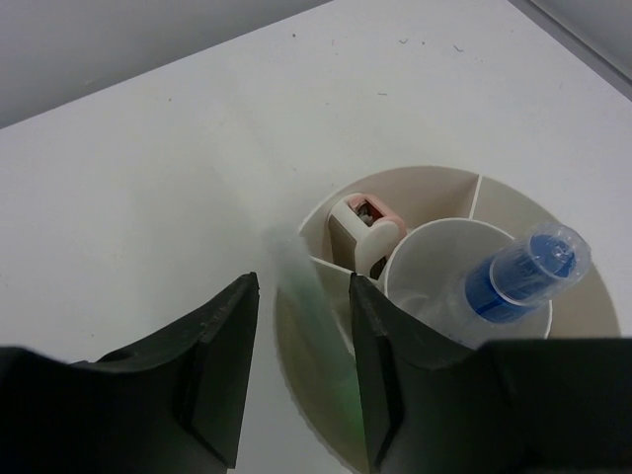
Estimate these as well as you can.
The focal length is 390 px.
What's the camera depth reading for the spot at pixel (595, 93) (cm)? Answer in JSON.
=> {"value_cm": 35.5}
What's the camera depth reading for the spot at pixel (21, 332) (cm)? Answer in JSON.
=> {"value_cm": 24.6}
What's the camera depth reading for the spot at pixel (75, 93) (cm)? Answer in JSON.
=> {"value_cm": 42.3}
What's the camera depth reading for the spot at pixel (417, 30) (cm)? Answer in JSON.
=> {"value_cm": 38.2}
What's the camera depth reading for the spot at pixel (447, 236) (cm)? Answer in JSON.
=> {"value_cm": 15.7}
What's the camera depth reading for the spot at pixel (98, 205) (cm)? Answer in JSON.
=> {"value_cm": 28.7}
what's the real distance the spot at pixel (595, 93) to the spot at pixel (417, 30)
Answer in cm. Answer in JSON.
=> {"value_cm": 17.7}
